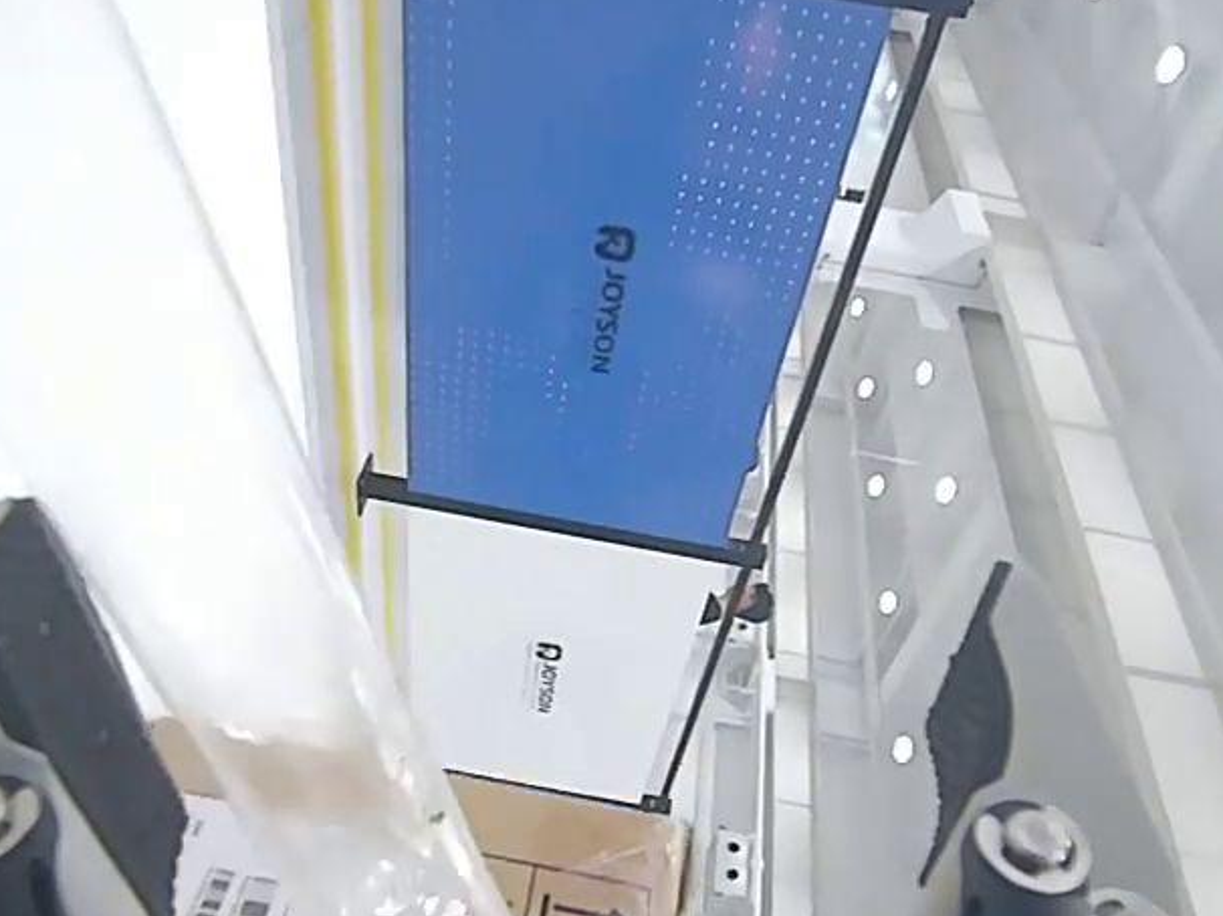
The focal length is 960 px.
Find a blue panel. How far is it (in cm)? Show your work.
Pixel: (521, 138)
Opposite edges: (407, 212), (805, 279)
Size in pixels = sqrt((805 - 407)^2 + (279 - 212)^2) = 404 px
Real size ≈ 89.2 cm
Distance from the camera = focal length * real size / size in pixels = 960 * 89.2 / 404 = 212.0 cm
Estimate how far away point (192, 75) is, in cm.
140.5
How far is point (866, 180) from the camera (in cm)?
197.2
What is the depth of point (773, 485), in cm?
255.6
